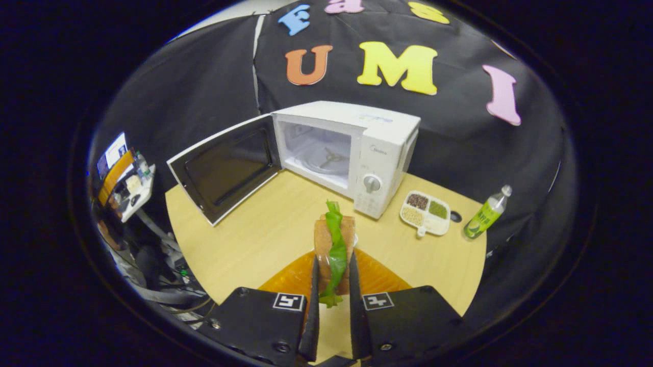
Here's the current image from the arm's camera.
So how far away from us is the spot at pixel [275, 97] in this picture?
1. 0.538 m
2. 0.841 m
2

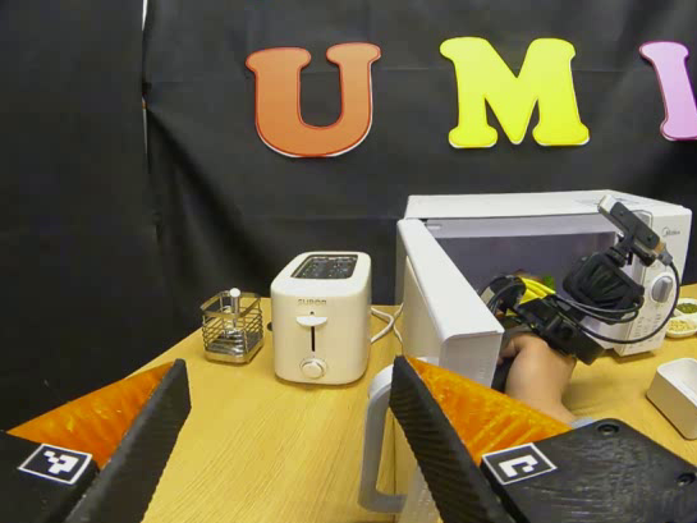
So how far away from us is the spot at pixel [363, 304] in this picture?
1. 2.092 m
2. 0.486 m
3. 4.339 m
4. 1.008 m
2

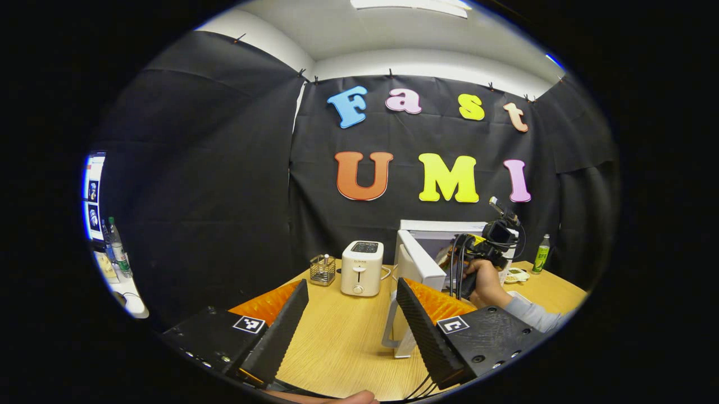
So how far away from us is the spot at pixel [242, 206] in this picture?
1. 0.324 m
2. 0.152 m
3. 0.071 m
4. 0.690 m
4

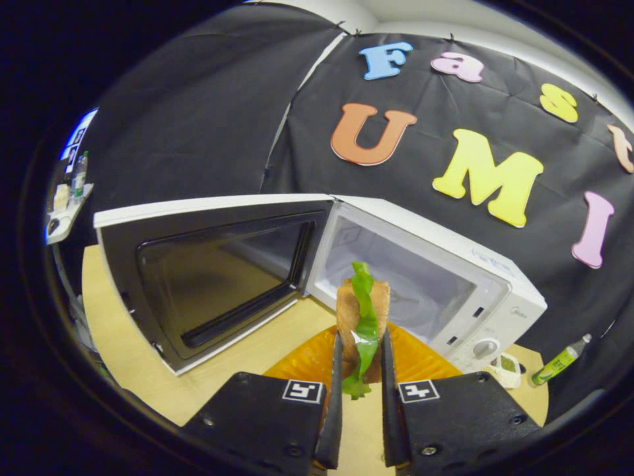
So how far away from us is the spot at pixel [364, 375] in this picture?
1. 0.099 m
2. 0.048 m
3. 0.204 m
1

